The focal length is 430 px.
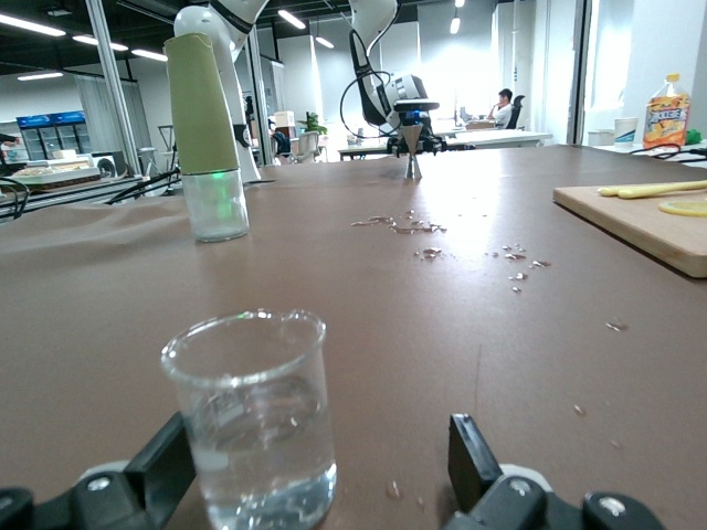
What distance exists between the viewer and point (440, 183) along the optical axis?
0.85 m

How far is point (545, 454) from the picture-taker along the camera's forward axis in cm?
15.5

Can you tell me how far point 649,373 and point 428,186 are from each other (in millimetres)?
681

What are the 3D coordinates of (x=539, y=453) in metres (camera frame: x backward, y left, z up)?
(-0.156, -0.067, -0.069)

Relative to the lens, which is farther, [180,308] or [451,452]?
[180,308]

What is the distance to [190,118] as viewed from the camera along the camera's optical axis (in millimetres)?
487

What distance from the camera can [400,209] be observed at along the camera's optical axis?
63.7 centimetres

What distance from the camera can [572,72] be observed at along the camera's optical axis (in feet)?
4.72

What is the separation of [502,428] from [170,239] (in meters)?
0.50

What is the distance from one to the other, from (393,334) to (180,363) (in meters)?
0.15

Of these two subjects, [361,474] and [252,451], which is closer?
[252,451]

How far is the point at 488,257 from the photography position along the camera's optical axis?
383 mm

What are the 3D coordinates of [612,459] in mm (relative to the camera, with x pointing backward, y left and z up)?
(-150, -91, -69)

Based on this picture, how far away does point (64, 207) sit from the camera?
2.473 ft

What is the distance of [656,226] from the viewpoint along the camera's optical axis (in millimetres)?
366

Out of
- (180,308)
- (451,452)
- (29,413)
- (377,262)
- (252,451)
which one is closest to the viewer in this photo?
(252,451)

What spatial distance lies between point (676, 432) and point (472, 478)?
9.7 centimetres

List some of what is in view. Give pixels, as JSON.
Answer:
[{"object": "beaker", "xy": [254, 424]}]
